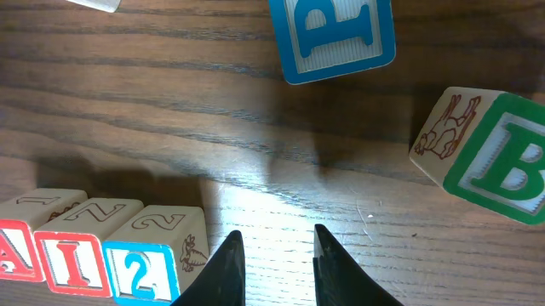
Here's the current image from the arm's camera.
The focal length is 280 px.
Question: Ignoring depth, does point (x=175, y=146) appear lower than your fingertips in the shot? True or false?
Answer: False.

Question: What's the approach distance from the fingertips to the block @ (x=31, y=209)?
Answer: About 2.2 cm.

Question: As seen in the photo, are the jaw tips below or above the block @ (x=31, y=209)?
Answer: Below.

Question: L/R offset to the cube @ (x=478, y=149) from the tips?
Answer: 5.7 cm to the right.

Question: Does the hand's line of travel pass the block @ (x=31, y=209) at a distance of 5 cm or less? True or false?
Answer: False.

